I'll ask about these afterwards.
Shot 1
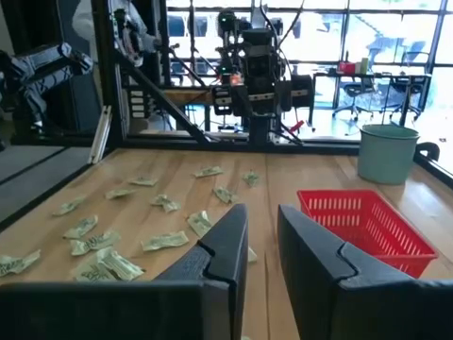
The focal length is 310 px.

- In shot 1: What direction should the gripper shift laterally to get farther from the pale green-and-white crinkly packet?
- Right.
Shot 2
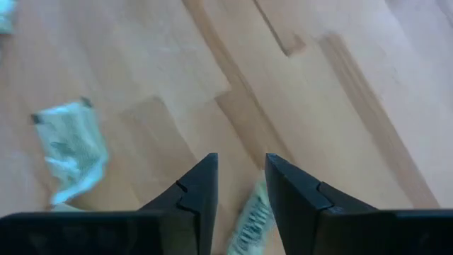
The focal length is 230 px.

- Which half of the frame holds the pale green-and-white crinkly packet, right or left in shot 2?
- Left.
